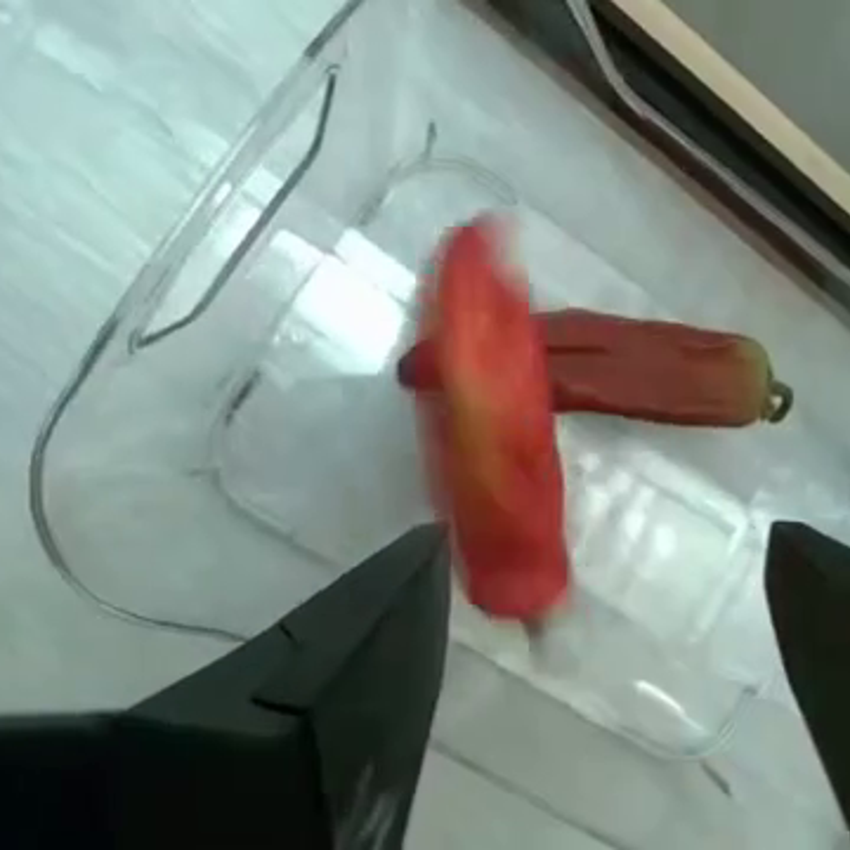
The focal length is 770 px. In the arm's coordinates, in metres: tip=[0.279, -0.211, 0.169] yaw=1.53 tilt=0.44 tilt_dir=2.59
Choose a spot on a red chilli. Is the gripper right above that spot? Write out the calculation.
Red chilli: pixel (638, 371)
Spot straight below the gripper: (484, 501)
Error right in the image ≈ 0.054 m
Error up in the image ≈ 0.040 m
Image right, in the arm's axes = (cos(yaw), sin(yaw)) = (cos(1.53), sin(1.53)) = (0.041, 0.999)
Image up, in the arm's axes = (-sin(yaw), cos(yaw)) = (-0.999, 0.041)
Move = error right × image right + error up × image up = 0.054 × (0.041, 0.999) + 0.040 × (-0.999, 0.041) = (-0.038, 0.056) m
Goal = tip + move = (0.279, -0.211) + (-0.038, 0.056) = (0.241, -0.155) m
Distance to move = √((-0.038)² + 0.056²) = 0.068 m
Lined up (within 0.02 m)? 0.068 ≥ 0.02, so no
